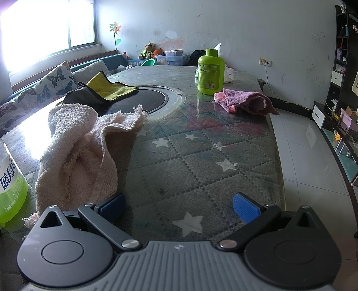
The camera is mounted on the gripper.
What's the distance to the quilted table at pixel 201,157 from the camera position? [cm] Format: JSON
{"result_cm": 21.0}
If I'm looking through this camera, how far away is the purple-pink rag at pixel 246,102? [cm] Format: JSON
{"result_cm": 28.8}
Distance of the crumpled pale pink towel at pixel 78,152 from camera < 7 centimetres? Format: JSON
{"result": false}
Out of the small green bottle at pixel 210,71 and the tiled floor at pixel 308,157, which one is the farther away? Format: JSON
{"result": "tiled floor"}
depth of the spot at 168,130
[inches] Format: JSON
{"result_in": 10.4}
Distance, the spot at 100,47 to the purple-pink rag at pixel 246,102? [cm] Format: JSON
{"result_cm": 343.0}
